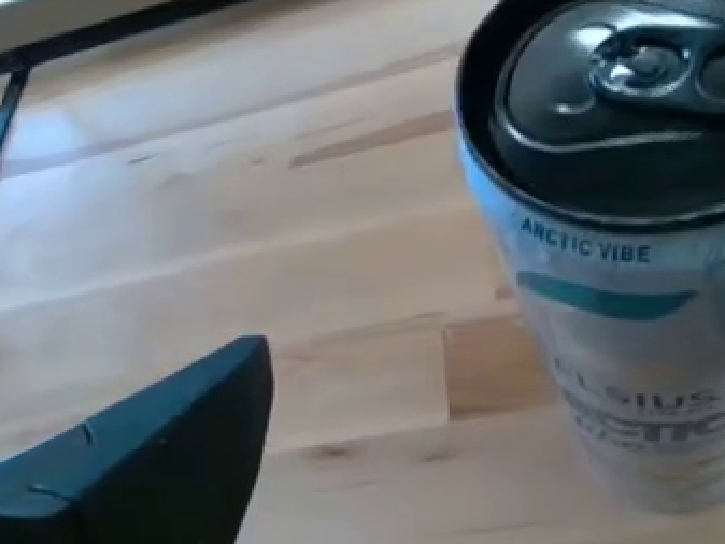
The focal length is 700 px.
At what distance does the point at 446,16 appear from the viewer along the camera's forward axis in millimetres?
352

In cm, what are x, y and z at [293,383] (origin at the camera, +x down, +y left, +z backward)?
(4.3, 2.5, -27.7)

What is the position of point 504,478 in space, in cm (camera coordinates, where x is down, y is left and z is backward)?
(6.8, -4.7, -22.7)

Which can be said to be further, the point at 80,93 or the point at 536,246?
the point at 80,93

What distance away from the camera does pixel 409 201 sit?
301 mm

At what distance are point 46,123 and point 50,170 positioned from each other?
43 millimetres

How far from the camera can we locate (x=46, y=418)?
31.5 cm

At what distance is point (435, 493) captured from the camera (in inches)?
9.20

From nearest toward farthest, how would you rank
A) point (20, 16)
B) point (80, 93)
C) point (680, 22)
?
point (680, 22), point (20, 16), point (80, 93)

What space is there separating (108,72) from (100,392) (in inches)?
8.42

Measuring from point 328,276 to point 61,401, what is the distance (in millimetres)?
125

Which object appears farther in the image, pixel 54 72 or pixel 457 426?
pixel 54 72

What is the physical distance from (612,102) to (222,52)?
0.346 metres

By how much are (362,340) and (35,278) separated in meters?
0.183

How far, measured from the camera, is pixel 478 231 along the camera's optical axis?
0.917ft

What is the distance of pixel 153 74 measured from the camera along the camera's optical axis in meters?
0.418

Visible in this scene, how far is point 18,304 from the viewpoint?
359 mm

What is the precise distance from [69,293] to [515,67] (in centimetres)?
29.5

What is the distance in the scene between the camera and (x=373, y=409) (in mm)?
258

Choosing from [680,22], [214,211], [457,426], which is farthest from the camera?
[214,211]

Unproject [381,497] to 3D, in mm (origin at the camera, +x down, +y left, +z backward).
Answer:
(76, -7, -240)

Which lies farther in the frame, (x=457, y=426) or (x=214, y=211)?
(x=214, y=211)

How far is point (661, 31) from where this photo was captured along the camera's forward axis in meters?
0.094
